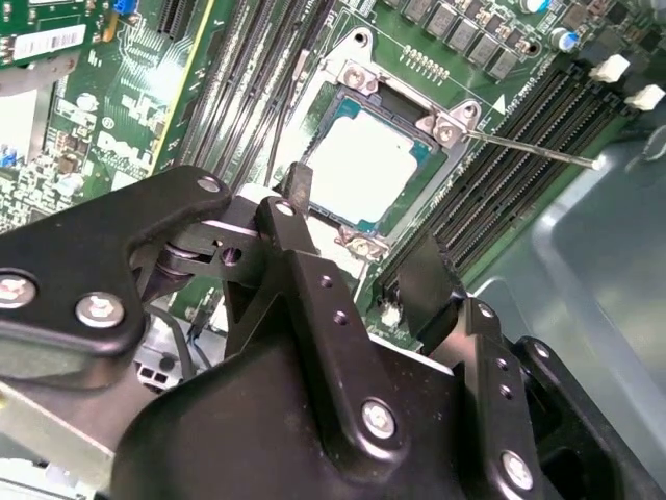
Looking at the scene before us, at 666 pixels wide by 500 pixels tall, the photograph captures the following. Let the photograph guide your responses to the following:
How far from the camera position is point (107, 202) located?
8.3 centimetres

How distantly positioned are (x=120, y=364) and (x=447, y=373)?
0.07 metres

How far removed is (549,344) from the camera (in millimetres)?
168

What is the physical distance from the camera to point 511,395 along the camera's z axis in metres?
0.09

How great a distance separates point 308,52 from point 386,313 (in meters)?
0.14

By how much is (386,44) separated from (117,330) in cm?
15.2

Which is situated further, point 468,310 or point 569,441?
point 468,310

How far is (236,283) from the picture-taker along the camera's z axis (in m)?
0.11

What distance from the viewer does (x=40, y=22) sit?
0.392 ft

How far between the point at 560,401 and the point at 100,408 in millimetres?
101

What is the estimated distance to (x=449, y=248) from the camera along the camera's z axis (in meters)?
0.22

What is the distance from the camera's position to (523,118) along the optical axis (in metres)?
0.18

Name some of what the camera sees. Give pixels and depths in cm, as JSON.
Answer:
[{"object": "thin metal lever", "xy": [532, 149], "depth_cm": 13.9}]

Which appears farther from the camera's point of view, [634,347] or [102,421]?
[634,347]

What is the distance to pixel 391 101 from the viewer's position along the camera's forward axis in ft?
0.58

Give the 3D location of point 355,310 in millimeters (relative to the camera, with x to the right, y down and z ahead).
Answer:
(5, 13, 84)

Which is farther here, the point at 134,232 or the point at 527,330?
the point at 527,330

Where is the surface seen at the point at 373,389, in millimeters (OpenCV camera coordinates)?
(7, 24, 68)
